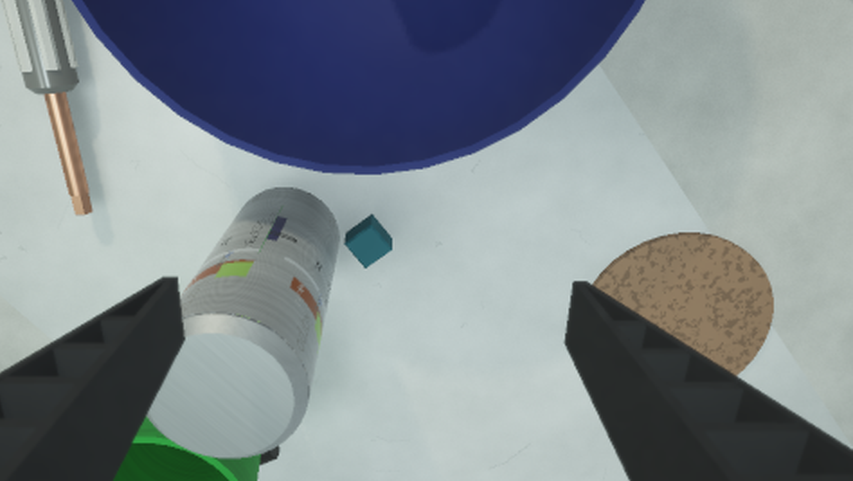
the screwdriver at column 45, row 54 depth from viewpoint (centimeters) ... 25.2
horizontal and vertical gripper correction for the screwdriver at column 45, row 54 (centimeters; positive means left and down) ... (+14.0, -5.0)
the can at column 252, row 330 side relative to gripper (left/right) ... left
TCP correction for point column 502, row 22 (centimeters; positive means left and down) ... (-5.1, -6.3)
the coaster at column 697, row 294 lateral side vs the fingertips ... right
